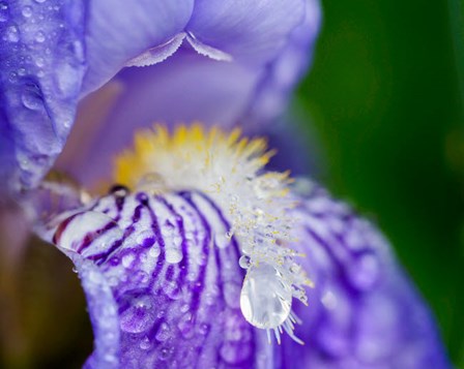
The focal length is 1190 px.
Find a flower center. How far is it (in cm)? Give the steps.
Position in the image: (238, 205)
Endpoints: (162, 126), (305, 302)
Size in the image = √((305 − 162)² + (302 − 126)²) = 227 px
True size ≈ 2.1 cm
Distance from the camera = focal length × true size ÷ size in the image = 1190 × 2.1 ÷ 227 = 11.0 cm
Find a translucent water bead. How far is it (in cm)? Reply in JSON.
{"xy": [265, 297], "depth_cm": 10.1}
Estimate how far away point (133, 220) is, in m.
0.102
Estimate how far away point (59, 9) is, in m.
0.097
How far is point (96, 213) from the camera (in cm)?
10.2
